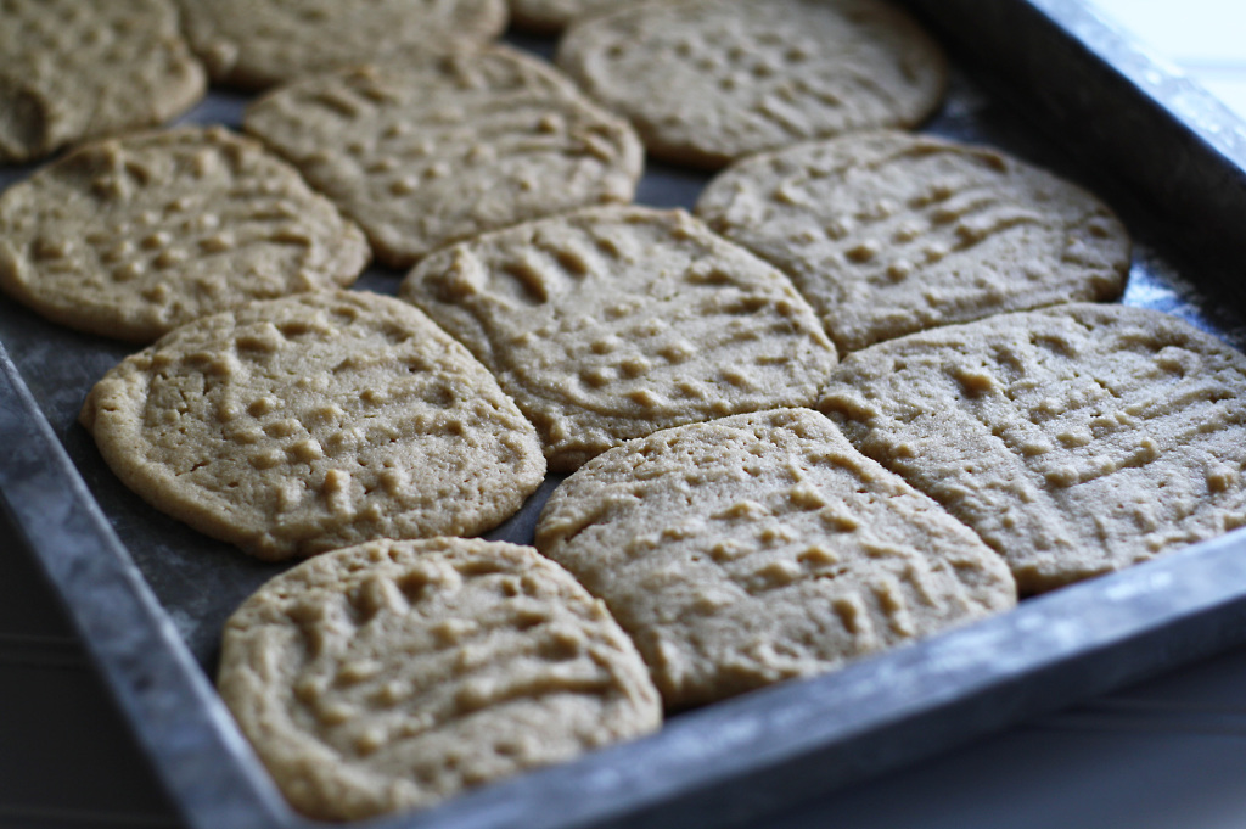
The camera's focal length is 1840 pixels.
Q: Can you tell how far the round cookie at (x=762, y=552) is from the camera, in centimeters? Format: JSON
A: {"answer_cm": 30.8}
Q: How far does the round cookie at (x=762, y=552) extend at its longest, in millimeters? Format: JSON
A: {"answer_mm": 80}
